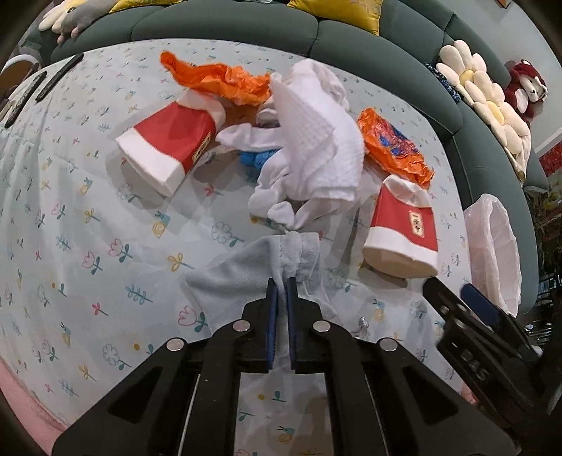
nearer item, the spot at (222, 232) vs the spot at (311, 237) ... The spot at (311, 237)
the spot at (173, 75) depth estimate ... 119 mm
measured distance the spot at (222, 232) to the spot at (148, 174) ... 71 mm
